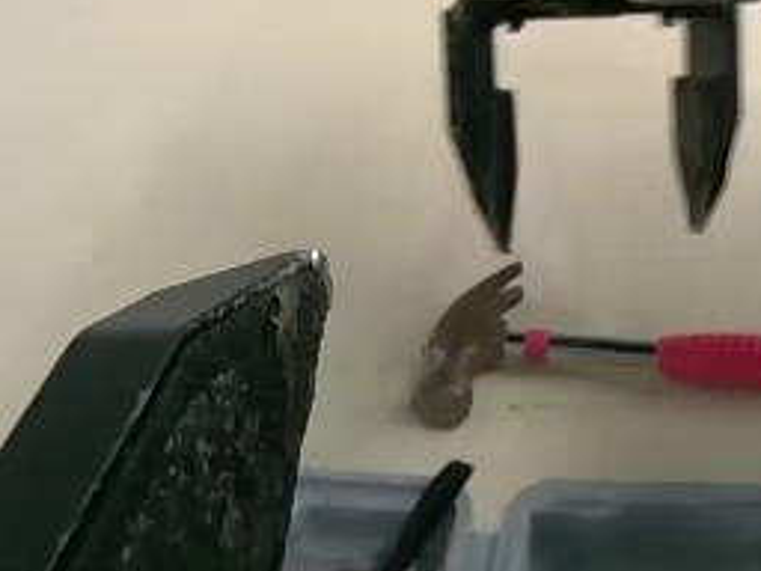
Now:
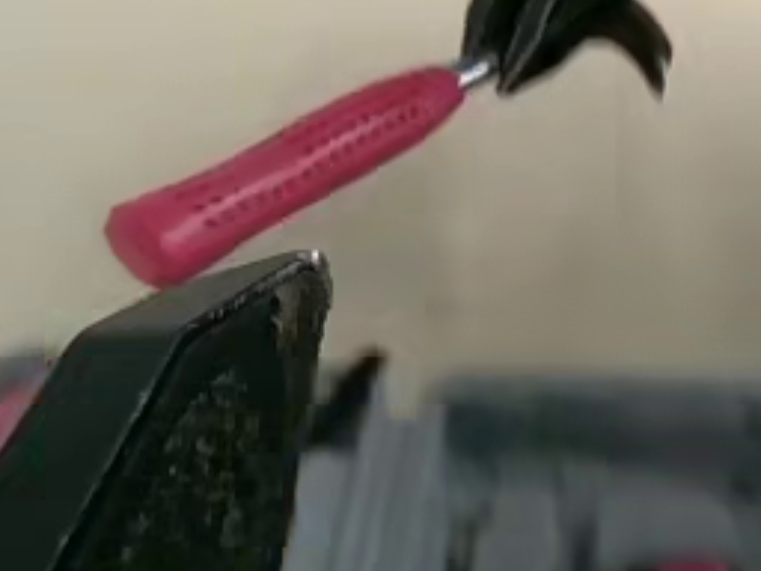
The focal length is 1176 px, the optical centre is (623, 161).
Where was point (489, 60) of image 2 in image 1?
moved
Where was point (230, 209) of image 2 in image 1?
hidden
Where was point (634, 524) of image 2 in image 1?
out of view
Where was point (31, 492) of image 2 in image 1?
on the gripper
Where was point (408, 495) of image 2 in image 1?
out of view
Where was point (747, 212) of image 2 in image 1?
out of view
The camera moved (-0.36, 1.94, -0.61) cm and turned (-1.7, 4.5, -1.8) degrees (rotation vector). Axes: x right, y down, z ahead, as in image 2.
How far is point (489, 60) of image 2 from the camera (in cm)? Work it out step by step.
In image 1: it moved, so can't triangulate
Depth: about 32.6 cm
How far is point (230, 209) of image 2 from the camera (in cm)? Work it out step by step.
In image 1: hidden, so can't triangulate
Depth: about 25.7 cm
